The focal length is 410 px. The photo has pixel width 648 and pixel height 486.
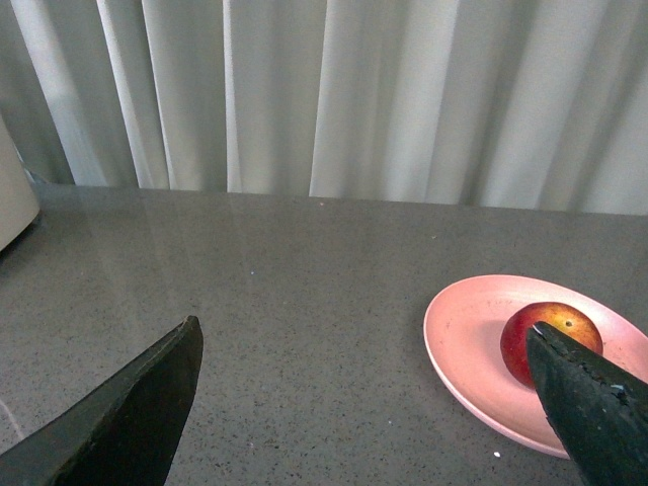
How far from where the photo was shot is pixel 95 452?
0.06 m

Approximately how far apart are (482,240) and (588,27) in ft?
1.04

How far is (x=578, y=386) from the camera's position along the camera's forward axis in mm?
81

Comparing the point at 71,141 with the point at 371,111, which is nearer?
the point at 371,111

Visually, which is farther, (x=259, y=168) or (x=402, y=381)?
(x=259, y=168)

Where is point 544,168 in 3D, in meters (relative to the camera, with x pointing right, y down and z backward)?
(0.362, -0.132, -0.658)

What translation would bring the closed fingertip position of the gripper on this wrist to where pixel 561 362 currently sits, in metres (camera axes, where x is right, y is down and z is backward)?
(0.042, 0.003, 0.016)

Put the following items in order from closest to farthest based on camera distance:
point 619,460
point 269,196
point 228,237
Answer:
point 619,460
point 228,237
point 269,196

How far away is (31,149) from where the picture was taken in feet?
2.48

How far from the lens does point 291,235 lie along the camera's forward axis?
0.62 meters

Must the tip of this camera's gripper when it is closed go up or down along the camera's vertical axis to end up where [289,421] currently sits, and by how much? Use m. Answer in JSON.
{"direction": "down", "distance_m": 0.127}

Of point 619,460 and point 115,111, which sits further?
point 115,111

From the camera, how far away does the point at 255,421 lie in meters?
0.34

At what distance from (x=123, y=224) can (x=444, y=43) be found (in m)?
0.56

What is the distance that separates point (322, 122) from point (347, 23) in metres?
0.14

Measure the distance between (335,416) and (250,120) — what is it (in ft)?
1.60

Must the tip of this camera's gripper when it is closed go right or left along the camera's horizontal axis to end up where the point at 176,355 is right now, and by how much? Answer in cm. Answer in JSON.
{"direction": "left", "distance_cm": 4.0}

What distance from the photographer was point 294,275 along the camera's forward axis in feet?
1.73

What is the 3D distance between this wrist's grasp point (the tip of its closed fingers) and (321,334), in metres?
0.34

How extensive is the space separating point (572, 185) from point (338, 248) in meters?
0.43

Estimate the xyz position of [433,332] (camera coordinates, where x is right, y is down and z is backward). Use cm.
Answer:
(11.5, 8.7, -41.9)

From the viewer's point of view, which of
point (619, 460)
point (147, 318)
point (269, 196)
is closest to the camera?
point (619, 460)

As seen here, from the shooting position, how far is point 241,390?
37.3cm

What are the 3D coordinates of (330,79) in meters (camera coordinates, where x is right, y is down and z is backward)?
(0.011, -0.254, -0.606)

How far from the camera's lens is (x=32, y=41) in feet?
2.03

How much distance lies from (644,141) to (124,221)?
84.3 centimetres

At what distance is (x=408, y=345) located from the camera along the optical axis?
0.42 m
